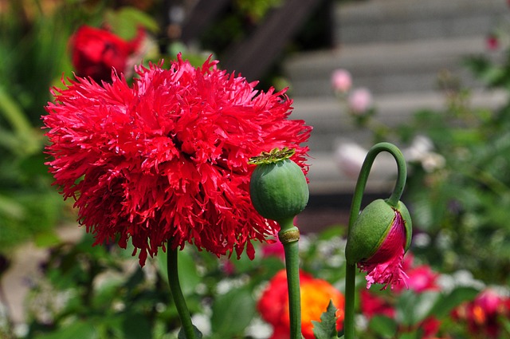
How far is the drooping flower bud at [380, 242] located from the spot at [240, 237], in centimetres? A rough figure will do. That's roughly 7 centimetres.
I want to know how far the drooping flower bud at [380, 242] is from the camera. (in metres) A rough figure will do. The camera is 0.52 metres from the drooping flower bud at [380, 242].
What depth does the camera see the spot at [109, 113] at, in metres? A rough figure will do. Its depth is about 0.52 metres.
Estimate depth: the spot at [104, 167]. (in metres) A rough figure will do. 0.52 metres, roughly.
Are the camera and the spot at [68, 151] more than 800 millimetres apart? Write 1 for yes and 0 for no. 0
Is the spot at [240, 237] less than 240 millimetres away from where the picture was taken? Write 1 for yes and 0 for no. 0
